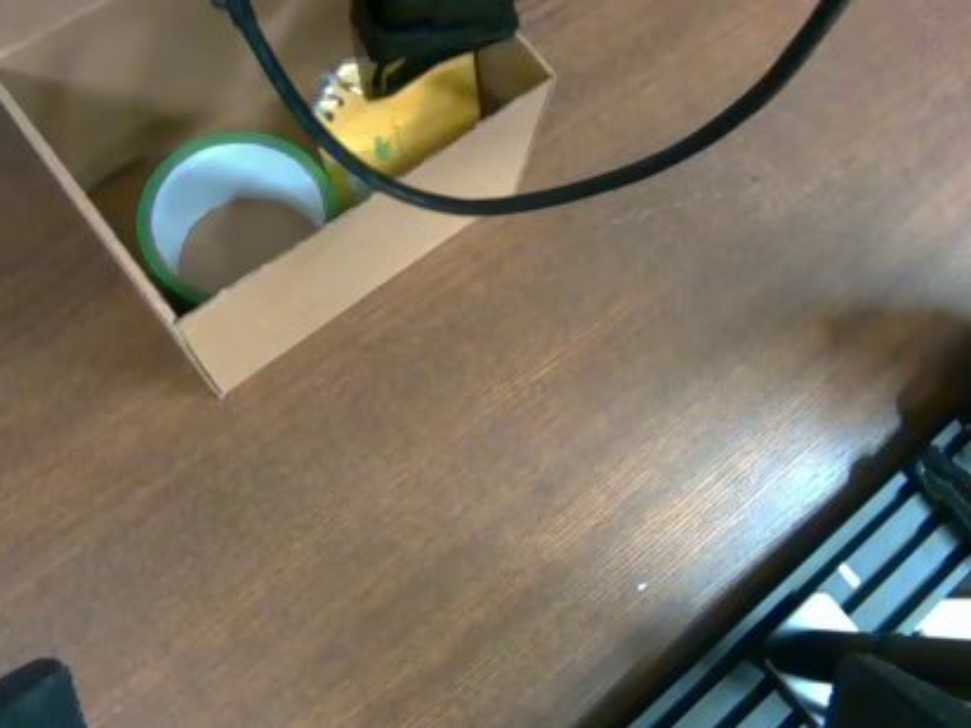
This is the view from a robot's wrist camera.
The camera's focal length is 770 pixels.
L/R of the box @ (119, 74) w.r.t. gripper:
left
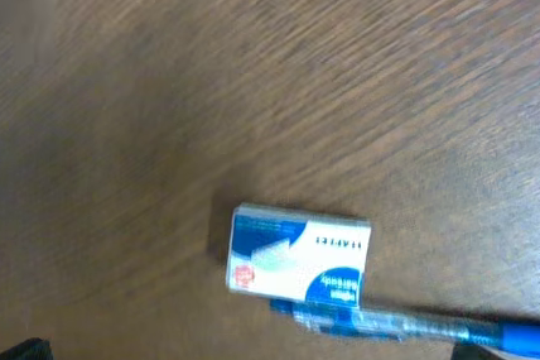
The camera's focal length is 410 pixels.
L/R of the box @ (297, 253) w.r.t. gripper:
right
